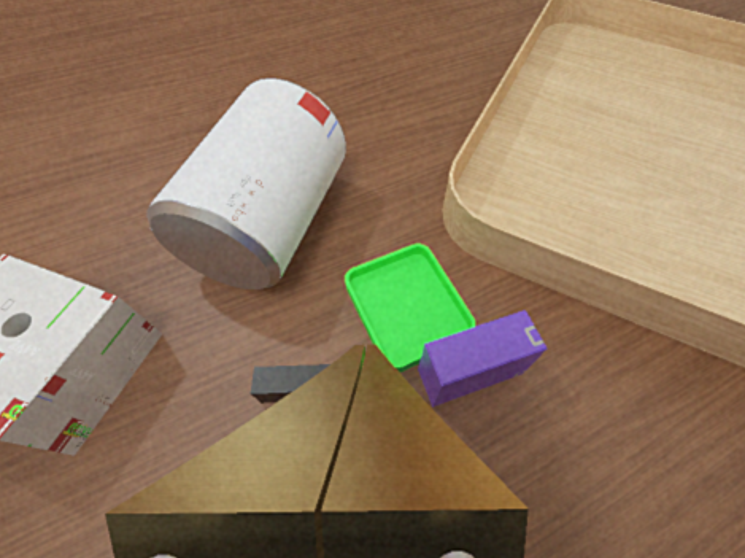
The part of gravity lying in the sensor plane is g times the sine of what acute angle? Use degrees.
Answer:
31
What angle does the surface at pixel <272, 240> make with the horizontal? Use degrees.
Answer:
68
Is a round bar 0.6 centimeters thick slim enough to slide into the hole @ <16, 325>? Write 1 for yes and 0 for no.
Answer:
1
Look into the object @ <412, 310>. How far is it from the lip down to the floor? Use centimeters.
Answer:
0.8
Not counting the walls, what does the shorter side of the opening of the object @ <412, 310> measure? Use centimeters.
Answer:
5.3
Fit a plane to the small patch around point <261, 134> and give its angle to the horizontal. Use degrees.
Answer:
14
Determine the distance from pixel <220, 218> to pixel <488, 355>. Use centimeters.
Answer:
14.1
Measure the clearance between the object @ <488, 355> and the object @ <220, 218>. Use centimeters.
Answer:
8.7
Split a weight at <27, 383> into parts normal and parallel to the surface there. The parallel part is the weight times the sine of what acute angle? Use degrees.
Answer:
0
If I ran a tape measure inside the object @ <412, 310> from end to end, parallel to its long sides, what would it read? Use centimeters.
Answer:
6.5
